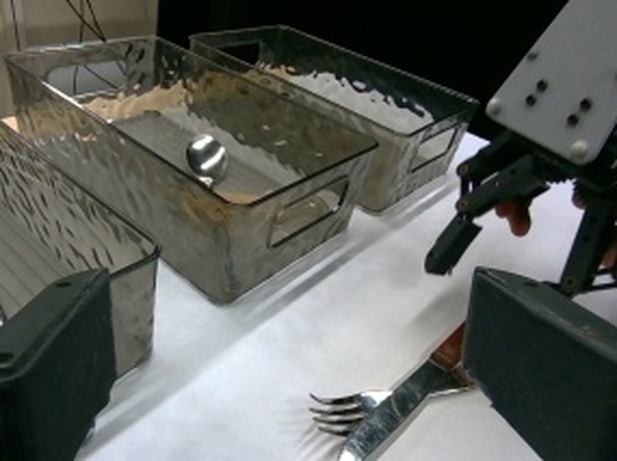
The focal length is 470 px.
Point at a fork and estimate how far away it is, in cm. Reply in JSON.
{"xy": [340, 412], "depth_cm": 24.9}
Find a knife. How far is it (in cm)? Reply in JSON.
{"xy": [440, 377], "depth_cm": 27.1}
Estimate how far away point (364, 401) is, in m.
0.255
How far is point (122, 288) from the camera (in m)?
0.203
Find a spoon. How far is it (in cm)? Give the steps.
Location: (206, 154)
Edge pixels: (190, 142), (224, 176)
Size in pixels = sqrt((224 - 190)**2 + (176 - 142)**2) = 48 px
Physical size ~ 4.0 cm
Depth = focal length * physical size / size in pixels = 470 * 4.0 / 48 = 39.2 cm
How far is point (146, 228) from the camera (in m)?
0.316
